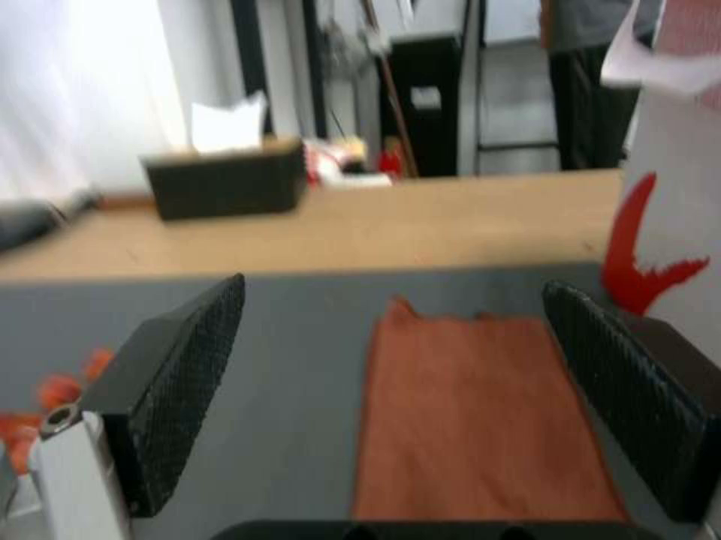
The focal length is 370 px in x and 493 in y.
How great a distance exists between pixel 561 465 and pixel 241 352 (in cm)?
34.6

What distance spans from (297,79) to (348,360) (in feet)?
2.513

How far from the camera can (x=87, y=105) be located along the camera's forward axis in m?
0.923

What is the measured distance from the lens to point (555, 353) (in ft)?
1.031

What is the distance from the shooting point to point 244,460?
0.312 m

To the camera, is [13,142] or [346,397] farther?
[13,142]

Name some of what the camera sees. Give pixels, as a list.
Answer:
- shrimp [53,391]

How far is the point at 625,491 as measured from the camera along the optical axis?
22.4 cm

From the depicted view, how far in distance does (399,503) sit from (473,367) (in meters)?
0.117

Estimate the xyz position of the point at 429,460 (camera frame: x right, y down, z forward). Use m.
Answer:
(0.050, 0.104, 0.267)

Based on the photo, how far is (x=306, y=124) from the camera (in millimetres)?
1008

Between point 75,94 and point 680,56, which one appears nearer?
point 680,56

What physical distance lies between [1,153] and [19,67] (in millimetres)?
220

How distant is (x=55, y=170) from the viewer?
3.293ft

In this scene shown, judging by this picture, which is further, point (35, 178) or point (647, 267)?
point (35, 178)

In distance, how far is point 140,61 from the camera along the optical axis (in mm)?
869

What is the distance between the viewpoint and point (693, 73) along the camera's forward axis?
10.03 inches

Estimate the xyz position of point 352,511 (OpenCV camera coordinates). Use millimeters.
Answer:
(-6, 123, 248)
